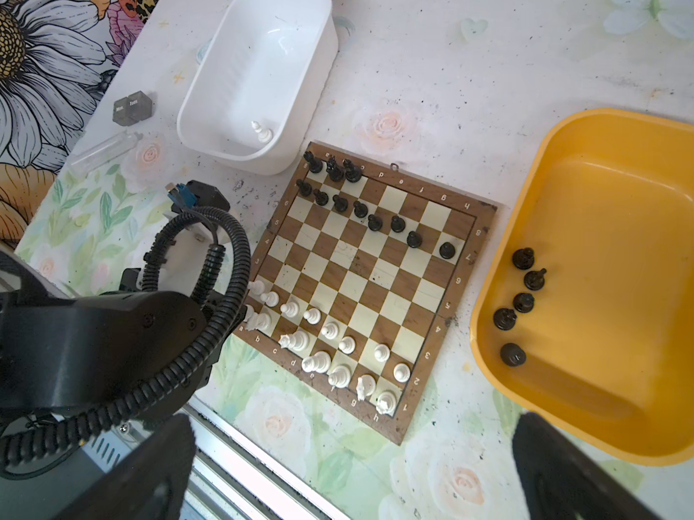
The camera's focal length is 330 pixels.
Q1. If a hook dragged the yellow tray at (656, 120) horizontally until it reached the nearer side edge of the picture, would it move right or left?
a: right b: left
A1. a

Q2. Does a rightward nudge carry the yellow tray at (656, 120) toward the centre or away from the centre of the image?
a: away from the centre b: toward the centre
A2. a

